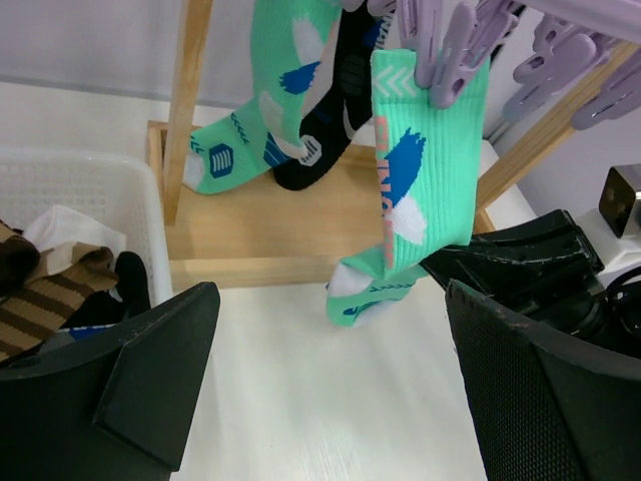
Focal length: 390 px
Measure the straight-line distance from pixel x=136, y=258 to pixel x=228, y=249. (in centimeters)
15.1 cm.
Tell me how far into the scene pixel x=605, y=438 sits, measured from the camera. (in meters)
0.062 m.
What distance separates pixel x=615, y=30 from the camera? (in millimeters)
212 mm.
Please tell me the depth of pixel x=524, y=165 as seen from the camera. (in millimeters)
613 mm.
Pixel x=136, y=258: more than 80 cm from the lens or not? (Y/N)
N.
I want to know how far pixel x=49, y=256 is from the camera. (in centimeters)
37.7 cm.
